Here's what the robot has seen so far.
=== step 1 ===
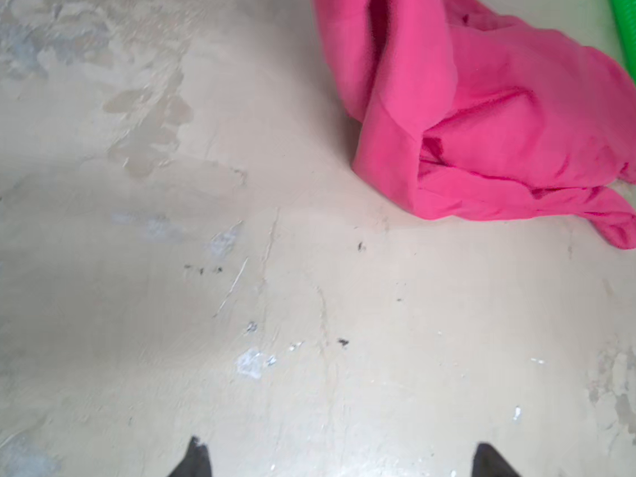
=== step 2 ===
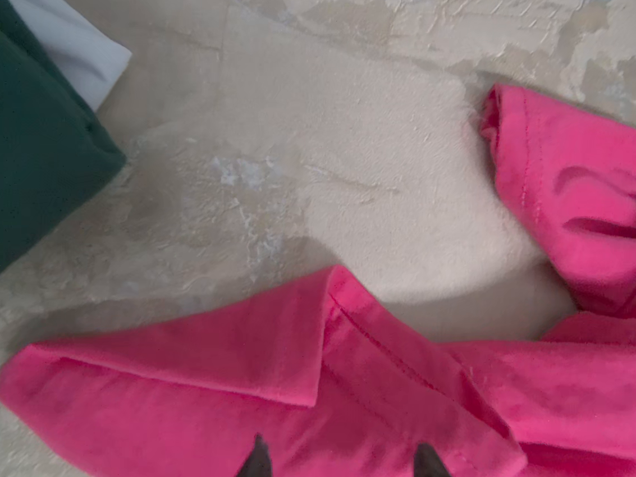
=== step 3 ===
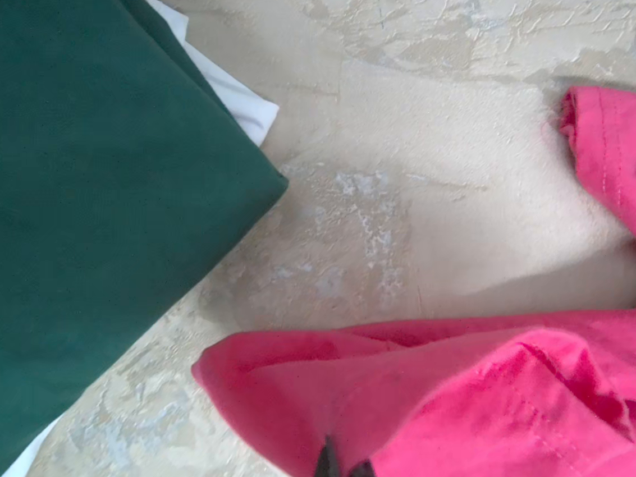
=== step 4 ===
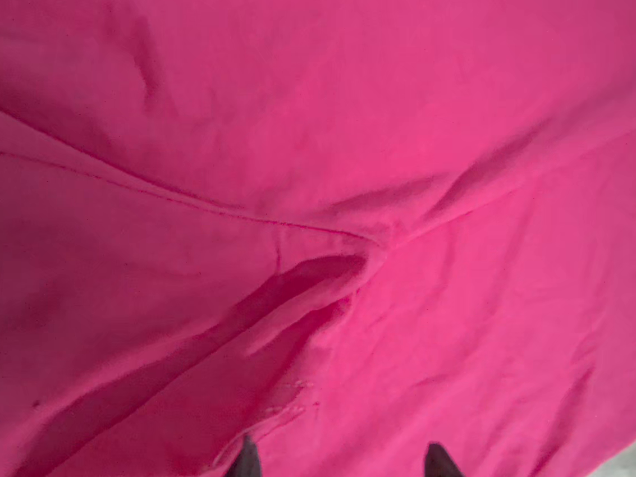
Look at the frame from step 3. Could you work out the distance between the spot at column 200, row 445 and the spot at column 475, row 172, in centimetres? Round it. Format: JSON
{"value_cm": 21}
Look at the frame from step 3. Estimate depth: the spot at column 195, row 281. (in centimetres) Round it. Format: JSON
{"value_cm": 17}
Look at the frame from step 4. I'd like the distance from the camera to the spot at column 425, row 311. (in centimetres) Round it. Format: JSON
{"value_cm": 17}
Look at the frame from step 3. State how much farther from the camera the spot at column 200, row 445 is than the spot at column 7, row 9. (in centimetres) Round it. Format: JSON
{"value_cm": 5}
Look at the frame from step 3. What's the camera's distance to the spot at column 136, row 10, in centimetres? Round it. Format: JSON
{"value_cm": 18}
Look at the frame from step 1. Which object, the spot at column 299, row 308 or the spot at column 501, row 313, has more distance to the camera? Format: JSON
{"value": "spot at column 501, row 313"}
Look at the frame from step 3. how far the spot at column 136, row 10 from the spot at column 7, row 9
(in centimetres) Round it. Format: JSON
{"value_cm": 5}
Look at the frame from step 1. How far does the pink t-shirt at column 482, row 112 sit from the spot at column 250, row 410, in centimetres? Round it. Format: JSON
{"value_cm": 26}
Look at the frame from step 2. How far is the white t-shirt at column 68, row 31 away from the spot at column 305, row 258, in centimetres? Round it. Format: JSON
{"value_cm": 12}
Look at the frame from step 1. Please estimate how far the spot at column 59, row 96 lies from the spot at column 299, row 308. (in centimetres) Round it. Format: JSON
{"value_cm": 18}
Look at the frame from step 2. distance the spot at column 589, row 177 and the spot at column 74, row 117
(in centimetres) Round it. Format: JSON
{"value_cm": 21}
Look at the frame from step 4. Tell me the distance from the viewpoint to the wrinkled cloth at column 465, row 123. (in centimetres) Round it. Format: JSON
{"value_cm": 16}
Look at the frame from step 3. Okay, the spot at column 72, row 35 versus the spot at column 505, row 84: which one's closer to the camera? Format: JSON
{"value": "spot at column 72, row 35"}
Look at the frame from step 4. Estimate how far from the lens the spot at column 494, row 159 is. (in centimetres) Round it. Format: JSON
{"value_cm": 17}
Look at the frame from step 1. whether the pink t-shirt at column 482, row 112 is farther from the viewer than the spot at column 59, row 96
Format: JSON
{"value": true}
